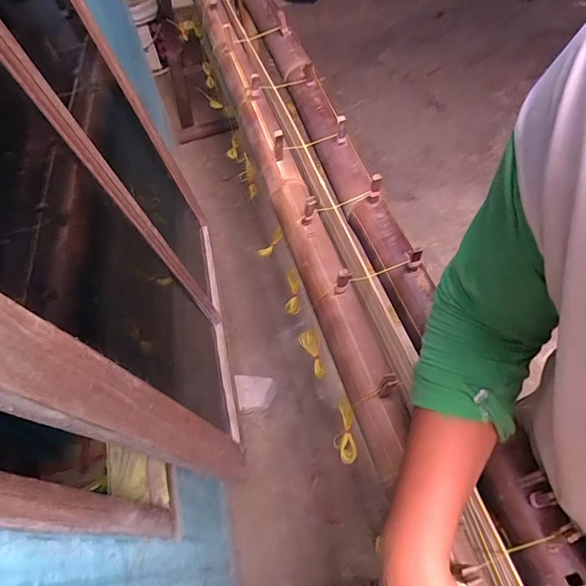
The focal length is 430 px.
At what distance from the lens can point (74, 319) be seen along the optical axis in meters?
0.989

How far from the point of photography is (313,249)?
660 millimetres

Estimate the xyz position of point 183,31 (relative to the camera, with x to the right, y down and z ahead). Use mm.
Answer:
(-365, -866, 1423)

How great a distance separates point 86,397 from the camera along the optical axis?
329 mm

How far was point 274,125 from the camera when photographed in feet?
2.709

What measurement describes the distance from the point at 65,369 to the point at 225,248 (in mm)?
1404

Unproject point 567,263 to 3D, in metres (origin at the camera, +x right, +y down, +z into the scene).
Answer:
(0.156, -0.016, 0.244)

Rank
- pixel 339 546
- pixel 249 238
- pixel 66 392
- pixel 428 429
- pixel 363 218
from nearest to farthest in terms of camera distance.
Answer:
pixel 66 392
pixel 428 429
pixel 363 218
pixel 339 546
pixel 249 238

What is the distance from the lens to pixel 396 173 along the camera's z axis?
1.923 meters

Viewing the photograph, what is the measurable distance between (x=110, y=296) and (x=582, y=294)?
3.182 ft

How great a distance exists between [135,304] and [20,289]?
0.840 ft

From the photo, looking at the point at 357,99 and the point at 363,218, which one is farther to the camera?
the point at 357,99

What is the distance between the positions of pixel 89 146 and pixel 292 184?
1.156 feet

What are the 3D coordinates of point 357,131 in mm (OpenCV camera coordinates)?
(301, -749, 1990)

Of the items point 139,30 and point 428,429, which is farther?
point 139,30

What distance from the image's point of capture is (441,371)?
40.1cm

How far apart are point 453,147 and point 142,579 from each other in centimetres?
200.8

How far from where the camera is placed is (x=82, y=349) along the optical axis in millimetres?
335

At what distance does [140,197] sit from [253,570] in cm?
102.7

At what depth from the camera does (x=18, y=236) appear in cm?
78.5

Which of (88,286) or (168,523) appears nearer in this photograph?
(168,523)

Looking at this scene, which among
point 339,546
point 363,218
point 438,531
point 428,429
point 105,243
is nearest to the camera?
point 438,531

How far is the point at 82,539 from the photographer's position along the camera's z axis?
1.436 feet
